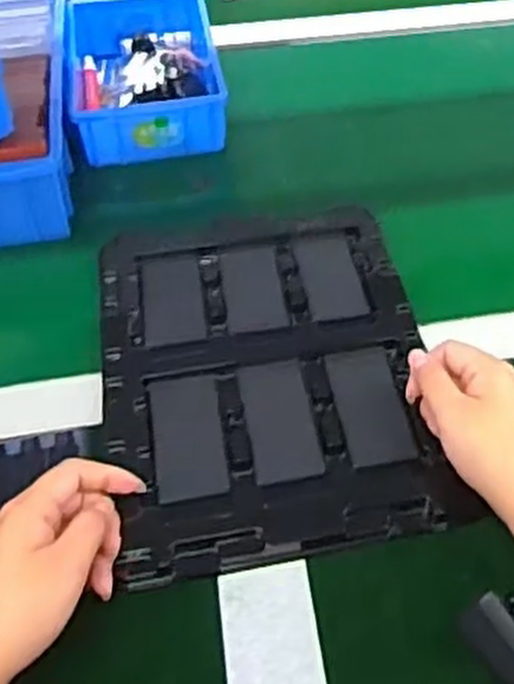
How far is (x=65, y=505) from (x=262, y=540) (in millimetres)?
114

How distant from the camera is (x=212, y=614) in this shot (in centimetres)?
48.2

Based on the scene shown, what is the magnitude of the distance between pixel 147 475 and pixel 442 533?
17.9 cm

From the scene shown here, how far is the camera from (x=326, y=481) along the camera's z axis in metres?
0.52

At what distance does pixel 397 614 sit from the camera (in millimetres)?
472

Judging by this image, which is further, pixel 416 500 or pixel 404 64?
pixel 404 64

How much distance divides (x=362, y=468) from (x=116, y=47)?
0.54m

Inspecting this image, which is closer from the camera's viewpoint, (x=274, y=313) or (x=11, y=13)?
(x=274, y=313)

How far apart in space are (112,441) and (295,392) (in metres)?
0.12

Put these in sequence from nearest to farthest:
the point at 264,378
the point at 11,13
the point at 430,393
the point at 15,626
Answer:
the point at 15,626 → the point at 430,393 → the point at 264,378 → the point at 11,13

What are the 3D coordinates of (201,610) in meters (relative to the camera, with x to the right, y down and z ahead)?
(-0.029, 0.145, 0.483)

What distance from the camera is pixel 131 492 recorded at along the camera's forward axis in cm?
49.5

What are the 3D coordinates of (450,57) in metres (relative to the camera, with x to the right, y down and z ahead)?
(0.221, -0.325, 0.909)

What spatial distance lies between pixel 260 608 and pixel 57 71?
1.536 ft

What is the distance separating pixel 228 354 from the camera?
582mm

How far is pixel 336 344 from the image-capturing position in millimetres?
585

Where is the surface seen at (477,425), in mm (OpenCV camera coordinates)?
(125, 47, 473)

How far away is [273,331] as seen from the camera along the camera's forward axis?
1.954 ft

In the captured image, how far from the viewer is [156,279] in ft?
2.08

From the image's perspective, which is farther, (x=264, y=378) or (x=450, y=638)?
(x=264, y=378)

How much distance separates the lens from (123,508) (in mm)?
505

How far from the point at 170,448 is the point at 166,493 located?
0.099 feet

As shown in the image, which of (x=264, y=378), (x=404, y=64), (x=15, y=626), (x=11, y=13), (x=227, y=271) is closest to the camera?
(x=15, y=626)
